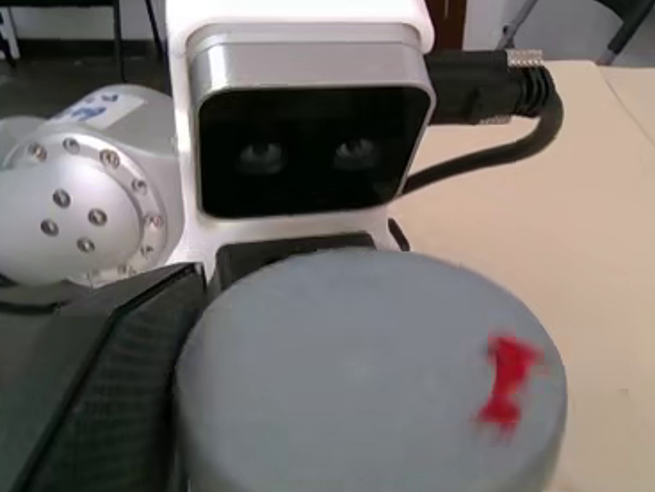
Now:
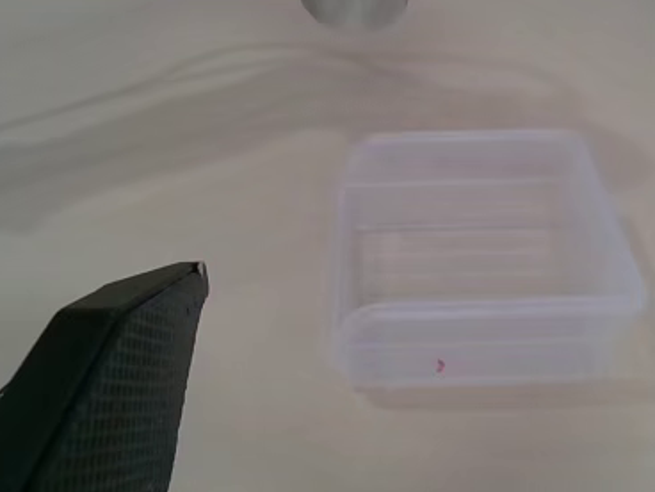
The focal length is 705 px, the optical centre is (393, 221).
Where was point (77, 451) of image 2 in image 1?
on the gripper
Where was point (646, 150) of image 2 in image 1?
out of view
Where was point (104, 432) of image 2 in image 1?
on the gripper
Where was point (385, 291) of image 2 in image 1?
out of view
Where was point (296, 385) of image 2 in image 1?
out of view
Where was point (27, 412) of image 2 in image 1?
on the gripper
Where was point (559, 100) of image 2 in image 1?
out of view
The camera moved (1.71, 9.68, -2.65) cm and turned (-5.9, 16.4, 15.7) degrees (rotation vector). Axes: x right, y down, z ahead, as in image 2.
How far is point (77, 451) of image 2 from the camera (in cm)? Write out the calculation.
Same point in image 1: it moves with the camera, so can't triangulate
Estimated depth ≈ 6.1 cm
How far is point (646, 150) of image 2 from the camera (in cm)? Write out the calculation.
Same point in image 1: out of view, so can't triangulate
Estimated depth ≈ 34.7 cm
